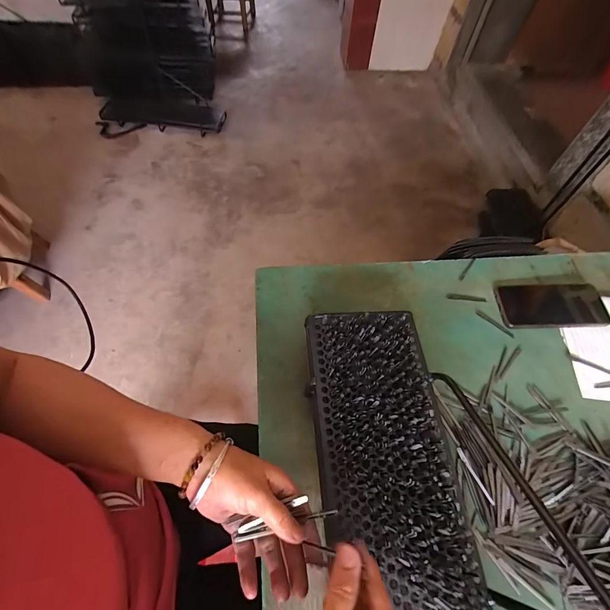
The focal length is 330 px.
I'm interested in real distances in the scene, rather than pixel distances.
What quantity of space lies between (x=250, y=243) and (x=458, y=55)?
1593 mm

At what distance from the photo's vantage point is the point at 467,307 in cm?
54.2

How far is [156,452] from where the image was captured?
0.300 meters

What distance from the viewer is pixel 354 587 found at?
24.2 cm

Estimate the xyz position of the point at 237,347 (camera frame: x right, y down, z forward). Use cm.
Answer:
(-22.9, 14.3, 112.2)

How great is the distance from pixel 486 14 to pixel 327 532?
2318mm

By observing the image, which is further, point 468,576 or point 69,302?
point 69,302

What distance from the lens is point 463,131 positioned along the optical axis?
1.641 m

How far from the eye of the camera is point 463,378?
0.479m

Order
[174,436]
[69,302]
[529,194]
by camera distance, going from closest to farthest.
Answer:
[174,436]
[69,302]
[529,194]

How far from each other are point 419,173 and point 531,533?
1.564 meters

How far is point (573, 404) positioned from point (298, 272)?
446 mm

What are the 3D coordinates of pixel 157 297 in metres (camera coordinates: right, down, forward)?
(-0.547, -0.029, 1.228)

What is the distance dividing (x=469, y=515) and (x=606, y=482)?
0.184 meters

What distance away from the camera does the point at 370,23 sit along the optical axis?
6.377ft

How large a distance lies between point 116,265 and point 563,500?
1.445 m

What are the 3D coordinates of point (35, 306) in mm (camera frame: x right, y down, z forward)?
(-975, 5, 1196)

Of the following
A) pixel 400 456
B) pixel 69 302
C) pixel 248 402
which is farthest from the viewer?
pixel 69 302

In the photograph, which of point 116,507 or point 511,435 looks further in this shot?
point 511,435

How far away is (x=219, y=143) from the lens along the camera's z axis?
5.602 feet

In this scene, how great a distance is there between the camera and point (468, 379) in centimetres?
47.9

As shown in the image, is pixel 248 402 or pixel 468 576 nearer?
pixel 468 576

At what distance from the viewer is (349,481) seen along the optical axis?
0.342 m
